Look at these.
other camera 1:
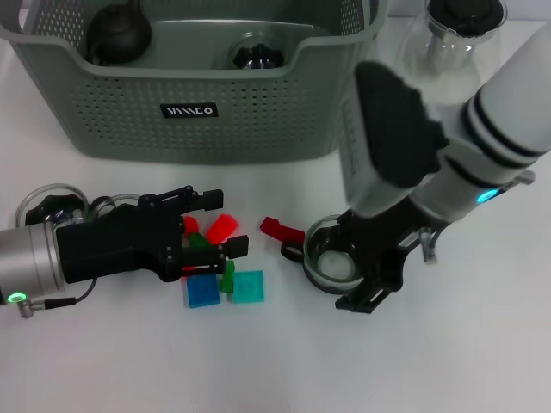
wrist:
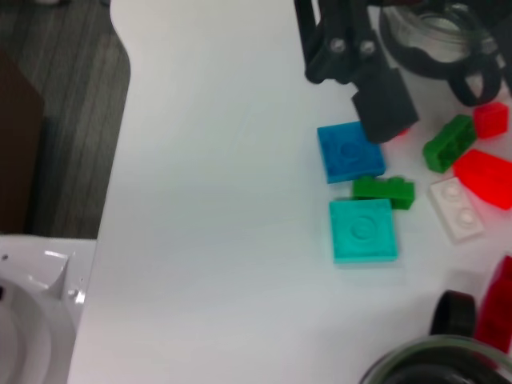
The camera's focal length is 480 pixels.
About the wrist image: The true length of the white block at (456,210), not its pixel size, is 3.3 centimeters.
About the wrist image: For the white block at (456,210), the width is 1.7 centimeters.
